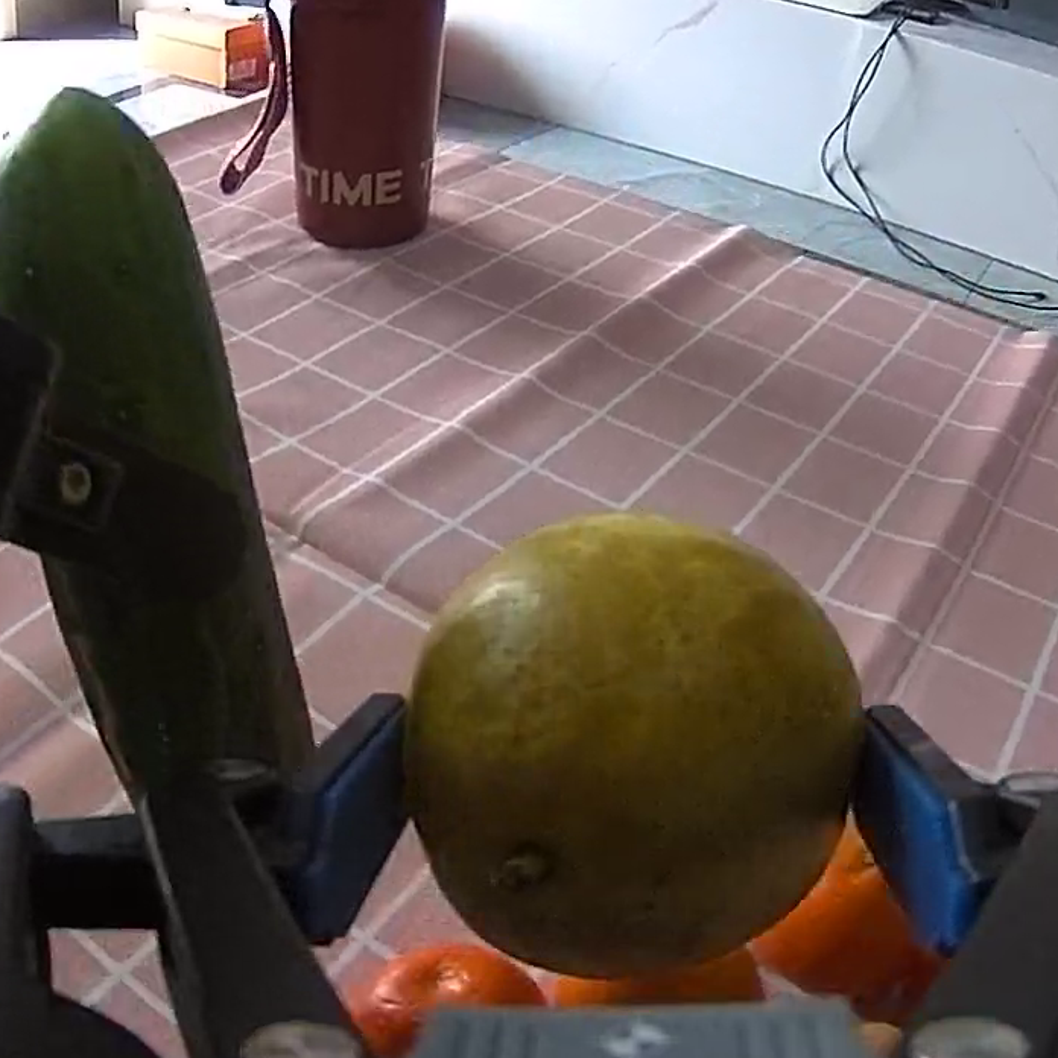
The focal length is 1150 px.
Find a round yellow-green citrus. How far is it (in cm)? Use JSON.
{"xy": [637, 747], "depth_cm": 11.1}
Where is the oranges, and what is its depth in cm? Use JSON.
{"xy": [836, 924], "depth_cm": 23.9}
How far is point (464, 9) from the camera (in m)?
1.960
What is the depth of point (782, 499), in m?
0.425
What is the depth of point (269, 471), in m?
0.398
